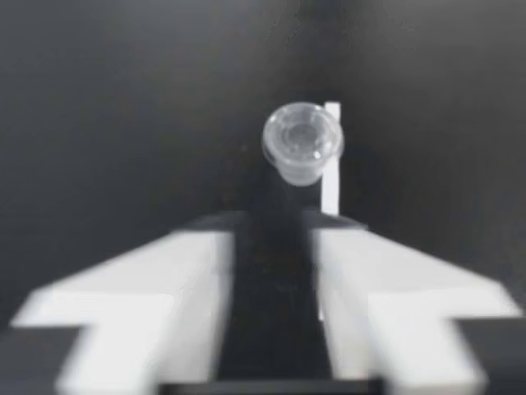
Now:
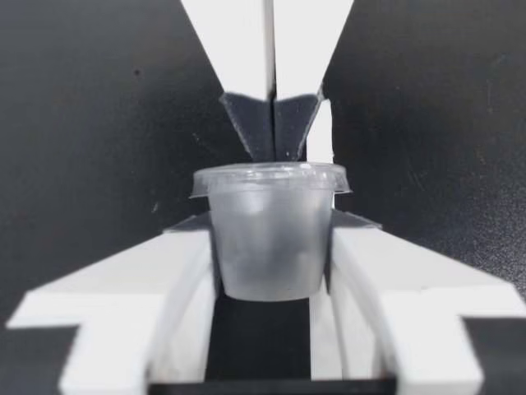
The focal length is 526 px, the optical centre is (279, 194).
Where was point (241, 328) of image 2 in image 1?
[288, 203]
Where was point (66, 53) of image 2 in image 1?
[199, 73]
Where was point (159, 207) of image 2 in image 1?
[248, 148]
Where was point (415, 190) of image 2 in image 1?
[380, 148]
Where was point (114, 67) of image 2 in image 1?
[225, 81]
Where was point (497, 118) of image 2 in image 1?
[425, 117]
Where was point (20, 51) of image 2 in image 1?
[174, 70]
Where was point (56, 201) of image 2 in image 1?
[194, 142]
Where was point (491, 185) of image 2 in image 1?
[418, 148]
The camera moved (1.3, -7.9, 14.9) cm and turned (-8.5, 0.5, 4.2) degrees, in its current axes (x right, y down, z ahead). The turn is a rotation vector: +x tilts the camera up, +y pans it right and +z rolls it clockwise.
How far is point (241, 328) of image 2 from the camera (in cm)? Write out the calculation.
Same point in image 1: (288, 203)
Lens distortion: small
Without the rotation = (288, 203) rotated by (8.5, -0.5, -4.2) degrees = (281, 124)
Shift in y = 124 - 328 = -204 px
Pixels from centre = 124 - 194 = -70 px
Depth = (focal length · move down - pixels from centre · move ahead) / shift = (526 · (-7.9) - (-70) · 14.9) / (-204) = (-4155.4 - (-1043)) / (-204) = -3112.4 / (-204) = 15.3 cm
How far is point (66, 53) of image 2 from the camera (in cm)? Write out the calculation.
Same point in image 1: (199, 73)
Lens distortion: small
Without the rotation = (199, 73) rotated by (8.5, -0.5, -4.2) degrees = (178, -6)
Shift in x = 178 - 66 = 112 px
Pixels from centre = 178 - 279 = -101 px
Depth = (focal length · move right - pixels from centre · move ahead) / shift = (526 · 1.3 - (-101) · 14.9) / 112 = (683.8 - (-1504.9)) / 112 = 2188.7 / 112 = 19.5 cm
